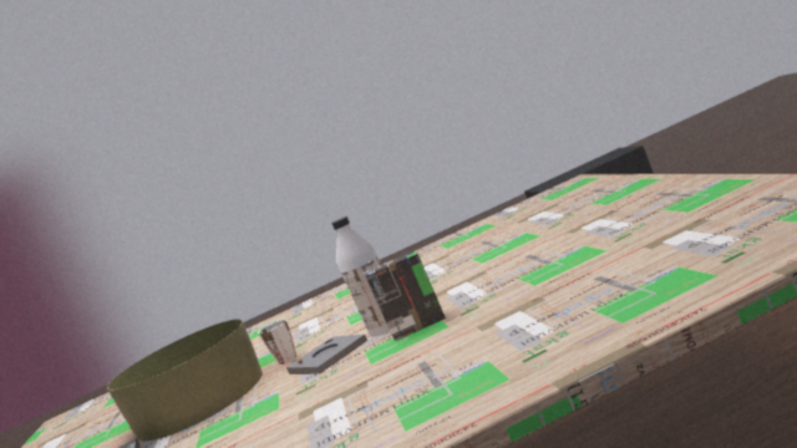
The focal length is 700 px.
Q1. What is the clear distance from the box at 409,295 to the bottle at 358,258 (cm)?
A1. 3.7

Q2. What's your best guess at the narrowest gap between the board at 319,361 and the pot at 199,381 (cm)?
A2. 6.8

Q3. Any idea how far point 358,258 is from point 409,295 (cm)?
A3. 11.6

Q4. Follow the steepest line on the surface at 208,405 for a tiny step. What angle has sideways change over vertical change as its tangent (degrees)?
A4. 6

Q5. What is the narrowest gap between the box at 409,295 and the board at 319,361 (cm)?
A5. 6.0

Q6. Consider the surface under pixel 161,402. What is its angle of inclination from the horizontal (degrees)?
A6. 87

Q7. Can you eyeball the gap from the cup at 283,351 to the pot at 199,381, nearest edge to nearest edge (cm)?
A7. 1.7

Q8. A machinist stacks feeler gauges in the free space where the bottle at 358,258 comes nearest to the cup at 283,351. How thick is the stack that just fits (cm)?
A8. 14.7

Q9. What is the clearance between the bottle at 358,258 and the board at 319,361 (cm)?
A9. 1.3

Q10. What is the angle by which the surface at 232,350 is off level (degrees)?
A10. 88

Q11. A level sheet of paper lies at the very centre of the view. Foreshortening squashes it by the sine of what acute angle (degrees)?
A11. 8

